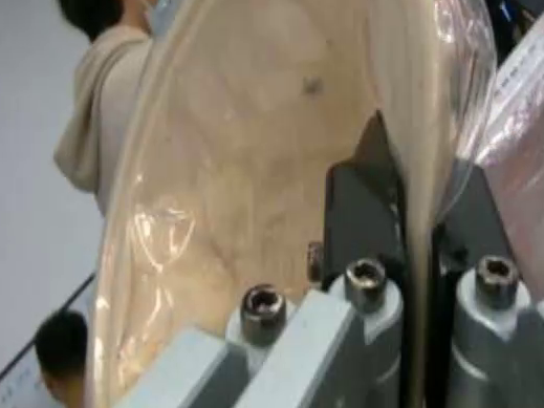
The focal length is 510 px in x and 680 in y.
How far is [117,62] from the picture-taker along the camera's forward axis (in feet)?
3.36

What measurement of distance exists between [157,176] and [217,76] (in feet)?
0.13

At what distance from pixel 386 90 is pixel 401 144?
0.057 ft

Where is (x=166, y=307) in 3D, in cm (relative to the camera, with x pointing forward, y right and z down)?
(19.6, -3.7, 2.8)

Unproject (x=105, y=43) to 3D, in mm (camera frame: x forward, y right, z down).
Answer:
(1063, -329, -243)

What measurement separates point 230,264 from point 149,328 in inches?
1.29

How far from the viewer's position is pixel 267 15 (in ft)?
0.55

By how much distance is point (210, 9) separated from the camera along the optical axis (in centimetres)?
17.9

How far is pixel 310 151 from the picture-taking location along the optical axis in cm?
18.1

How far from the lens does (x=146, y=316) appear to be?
0.646 feet

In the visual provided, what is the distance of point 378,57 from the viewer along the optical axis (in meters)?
0.13

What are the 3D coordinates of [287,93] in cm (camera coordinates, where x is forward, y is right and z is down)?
(17.9, 0.6, -2.9)

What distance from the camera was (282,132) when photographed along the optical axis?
18.4 cm

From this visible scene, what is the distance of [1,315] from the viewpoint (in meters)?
2.65

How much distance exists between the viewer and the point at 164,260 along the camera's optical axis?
0.20m

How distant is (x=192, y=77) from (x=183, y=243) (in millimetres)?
47

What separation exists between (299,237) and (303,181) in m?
0.01

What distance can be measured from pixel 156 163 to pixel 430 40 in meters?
0.13
